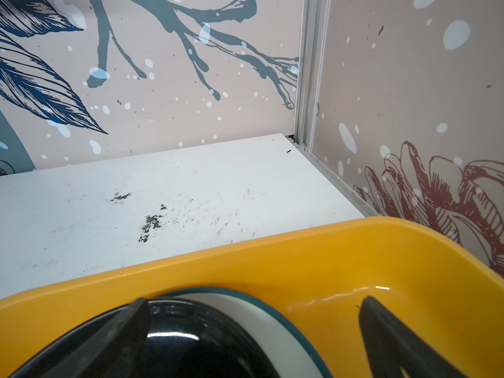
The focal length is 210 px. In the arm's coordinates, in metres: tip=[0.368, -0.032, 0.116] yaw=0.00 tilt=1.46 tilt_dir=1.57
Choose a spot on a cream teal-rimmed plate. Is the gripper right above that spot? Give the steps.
Cream teal-rimmed plate: at (295, 358)
Where the gripper would land: (255, 347)
Error right in the picture ≈ 0.023 m
Error up in the picture ≈ -0.003 m
Picture right, in the arm's axes = (cos(yaw), sin(yaw)) = (cos(0.00), sin(0.00)) = (1.000, 0.000)
Picture up, in the arm's axes = (-sin(yaw), cos(yaw)) = (0.000, 1.000)
Move = error right · picture right + error up · picture up = 0.023 · (1.000, 0.000) + (-0.003) · (0.000, 1.000) = (0.023, -0.003) m
New position = tip + move = (0.368, -0.032) + (0.023, -0.003) = (0.391, -0.035) m
Distance to move = √(0.023² + (-0.003)²) = 0.023 m
Lined up (within 0.02 m)? 0.023 ≥ 0.02, so no
